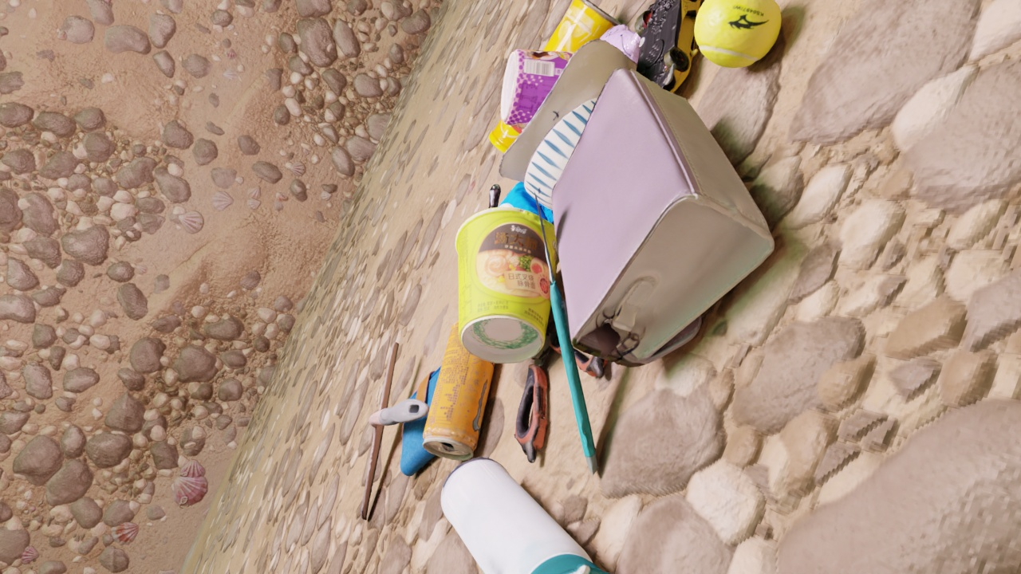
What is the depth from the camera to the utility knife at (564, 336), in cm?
56.6
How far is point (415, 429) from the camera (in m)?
0.859
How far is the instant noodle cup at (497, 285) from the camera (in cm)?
71.3
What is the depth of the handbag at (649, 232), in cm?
55.7
